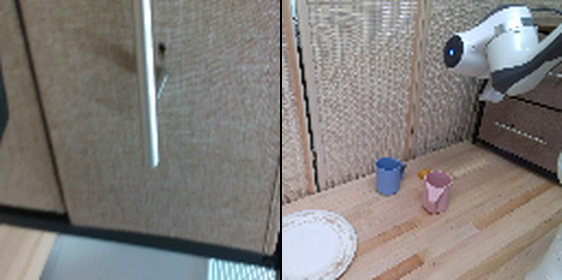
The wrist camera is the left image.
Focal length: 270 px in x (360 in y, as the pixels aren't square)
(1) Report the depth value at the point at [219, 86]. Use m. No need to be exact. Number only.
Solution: 0.19
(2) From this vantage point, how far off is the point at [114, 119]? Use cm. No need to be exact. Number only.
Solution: 22
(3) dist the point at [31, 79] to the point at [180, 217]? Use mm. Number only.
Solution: 159
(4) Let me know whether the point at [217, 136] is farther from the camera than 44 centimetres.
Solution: no
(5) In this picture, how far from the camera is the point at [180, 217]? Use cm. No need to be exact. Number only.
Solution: 25
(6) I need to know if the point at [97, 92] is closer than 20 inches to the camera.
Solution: yes
